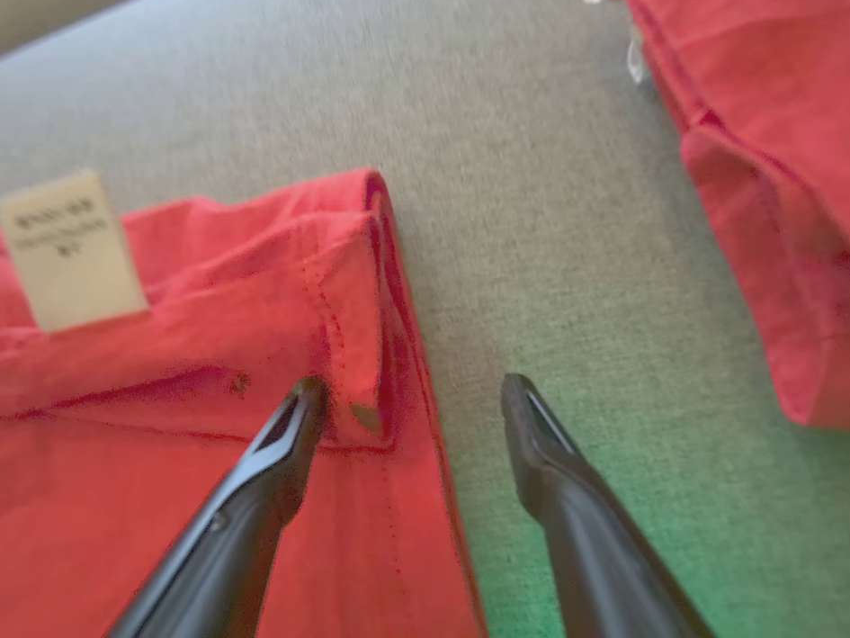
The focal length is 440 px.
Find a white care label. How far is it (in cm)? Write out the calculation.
Location: (65, 236)
Endpoints: (48, 184), (92, 321)
Apparent size = sqrt((92 - 48)**2 + (321 - 184)**2) = 144 px
Actual size ~ 3.2 cm
Distance from the camera = focal length * actual size / apparent size = 440 * 3.2 / 144 = 9.8 cm
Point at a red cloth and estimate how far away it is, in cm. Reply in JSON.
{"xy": [4, 524], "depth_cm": 11.8}
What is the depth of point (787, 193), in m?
0.07
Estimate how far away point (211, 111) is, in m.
0.17
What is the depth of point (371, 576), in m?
0.10
